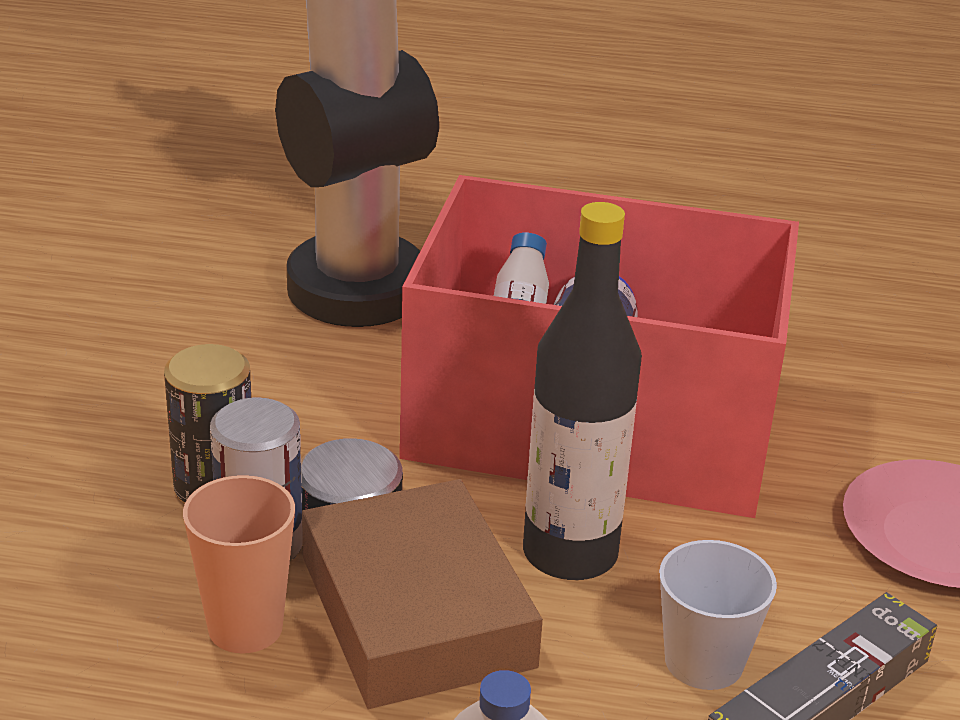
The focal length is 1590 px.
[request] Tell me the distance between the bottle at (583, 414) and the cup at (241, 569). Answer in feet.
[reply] I get 0.9 feet.
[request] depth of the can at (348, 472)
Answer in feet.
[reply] 4.2 feet or so.
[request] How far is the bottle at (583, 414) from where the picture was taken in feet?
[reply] 3.7 feet.
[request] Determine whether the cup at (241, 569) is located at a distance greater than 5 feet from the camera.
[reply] No.
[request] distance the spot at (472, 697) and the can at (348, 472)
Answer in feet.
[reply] That's roughly 0.8 feet.
